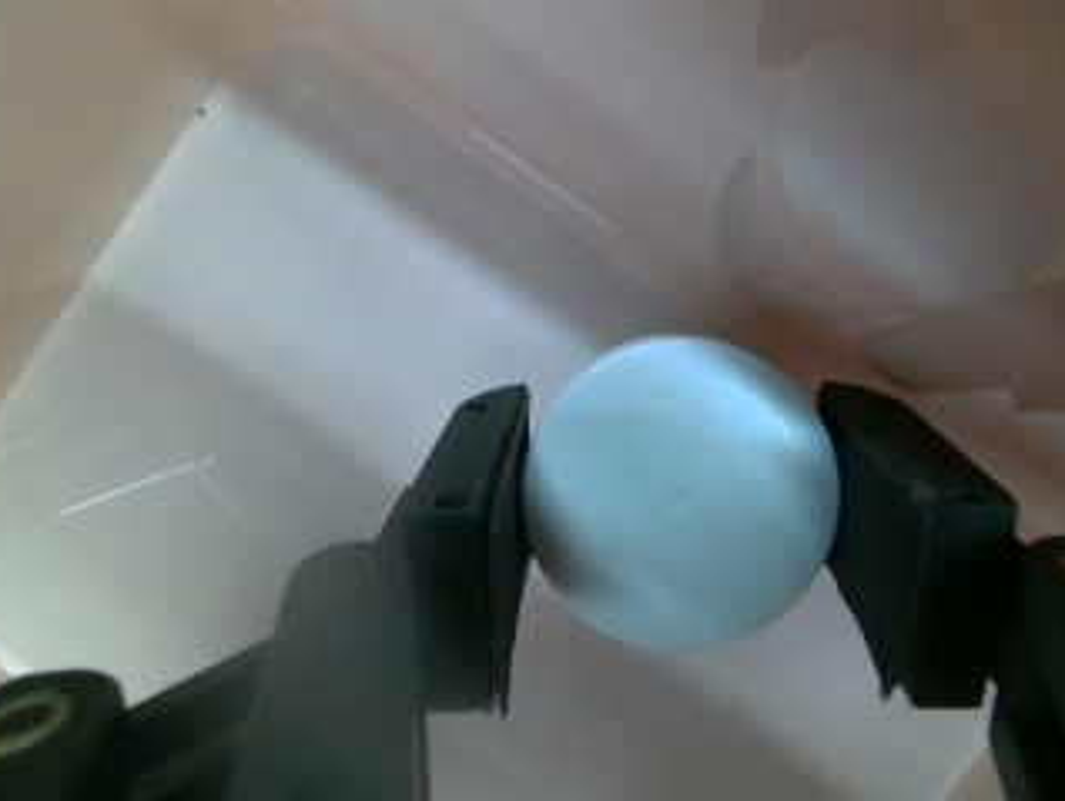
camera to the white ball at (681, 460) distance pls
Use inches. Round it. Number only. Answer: 3
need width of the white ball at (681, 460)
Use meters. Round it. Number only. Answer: 0.04
